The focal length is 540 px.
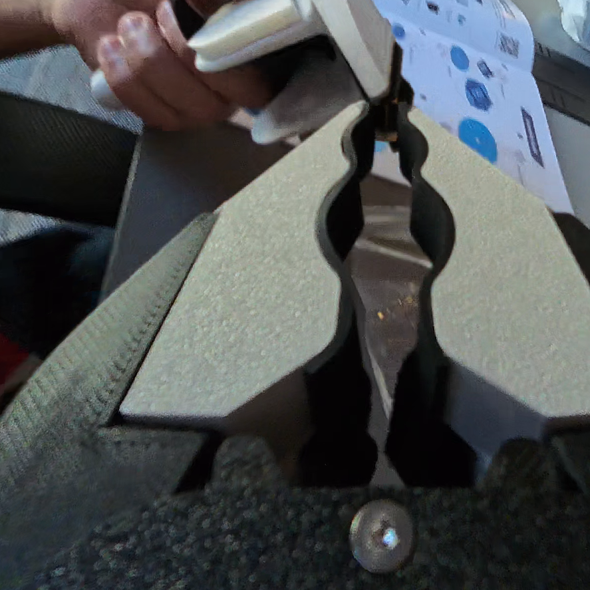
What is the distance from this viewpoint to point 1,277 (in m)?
0.36

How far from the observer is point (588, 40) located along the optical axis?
52.4 centimetres

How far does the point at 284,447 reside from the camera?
3.12 inches

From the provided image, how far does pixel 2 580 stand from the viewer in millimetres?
64

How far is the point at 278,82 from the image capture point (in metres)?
0.21

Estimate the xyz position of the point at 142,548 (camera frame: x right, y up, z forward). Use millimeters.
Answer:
(-13, -21, 59)

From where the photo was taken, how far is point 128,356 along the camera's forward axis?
0.262ft

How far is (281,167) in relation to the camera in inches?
4.21

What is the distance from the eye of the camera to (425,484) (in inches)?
8.46

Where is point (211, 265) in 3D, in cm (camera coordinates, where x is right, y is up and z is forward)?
(-1.2, 0.6, 9.0)

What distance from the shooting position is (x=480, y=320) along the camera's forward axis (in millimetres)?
75
